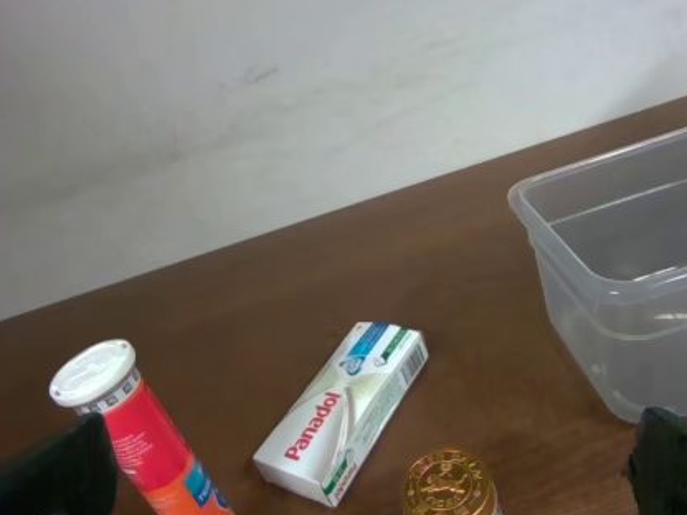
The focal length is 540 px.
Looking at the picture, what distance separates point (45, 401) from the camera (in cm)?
47.3

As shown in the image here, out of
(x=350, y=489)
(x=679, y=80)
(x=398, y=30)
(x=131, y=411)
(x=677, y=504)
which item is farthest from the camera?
(x=679, y=80)

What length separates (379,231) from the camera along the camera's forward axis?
547 mm

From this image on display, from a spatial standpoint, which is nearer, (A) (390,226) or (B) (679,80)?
(A) (390,226)

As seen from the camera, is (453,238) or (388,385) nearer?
(388,385)

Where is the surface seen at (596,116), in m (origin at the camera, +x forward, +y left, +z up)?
(0.599, -0.294, 0.164)

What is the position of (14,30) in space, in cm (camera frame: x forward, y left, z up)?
(52.0, 31.0, 21.5)

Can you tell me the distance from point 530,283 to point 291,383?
0.631ft

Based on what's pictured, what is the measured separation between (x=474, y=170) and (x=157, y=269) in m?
0.385

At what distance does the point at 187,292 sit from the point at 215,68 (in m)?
0.231

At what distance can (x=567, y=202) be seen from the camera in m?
0.323

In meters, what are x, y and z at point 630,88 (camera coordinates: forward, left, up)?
(0.587, -0.328, 0.194)

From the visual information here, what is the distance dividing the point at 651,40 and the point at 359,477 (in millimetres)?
558

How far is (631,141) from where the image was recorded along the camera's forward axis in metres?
0.542

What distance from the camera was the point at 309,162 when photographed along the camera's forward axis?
599 millimetres

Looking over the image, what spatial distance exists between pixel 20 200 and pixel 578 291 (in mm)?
581

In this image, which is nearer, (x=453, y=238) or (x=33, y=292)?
(x=453, y=238)

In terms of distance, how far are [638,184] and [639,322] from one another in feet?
0.435

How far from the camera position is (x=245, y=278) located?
1.819 feet

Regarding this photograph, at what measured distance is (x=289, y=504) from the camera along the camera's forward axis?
301 millimetres

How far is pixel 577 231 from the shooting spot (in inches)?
13.09

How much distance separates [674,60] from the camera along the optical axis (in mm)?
576

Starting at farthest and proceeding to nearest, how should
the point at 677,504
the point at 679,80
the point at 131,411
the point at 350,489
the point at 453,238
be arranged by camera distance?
the point at 679,80
the point at 453,238
the point at 350,489
the point at 131,411
the point at 677,504
